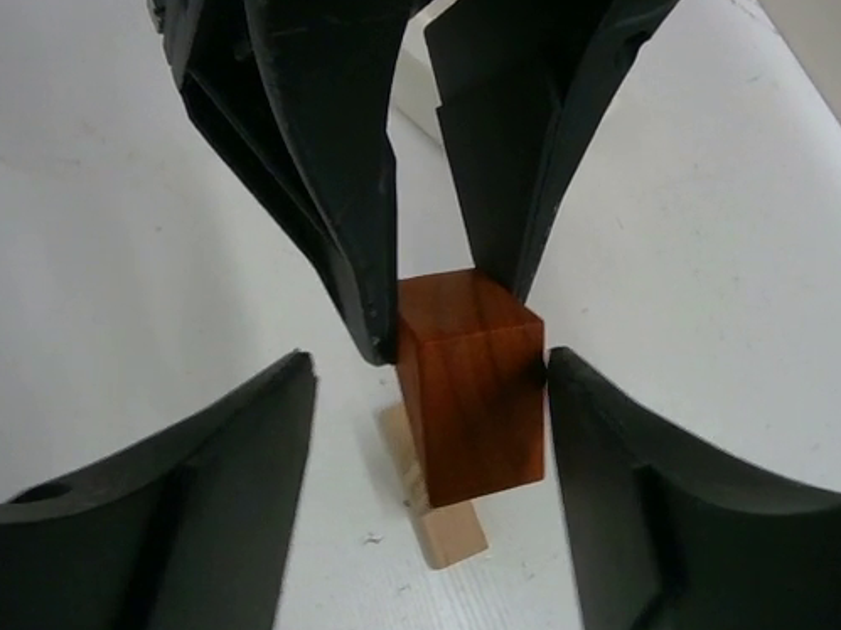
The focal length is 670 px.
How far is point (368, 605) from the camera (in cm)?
34.2
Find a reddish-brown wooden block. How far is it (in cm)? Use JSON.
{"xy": [471, 351], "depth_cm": 14.7}
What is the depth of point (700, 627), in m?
0.062
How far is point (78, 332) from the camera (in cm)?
36.4
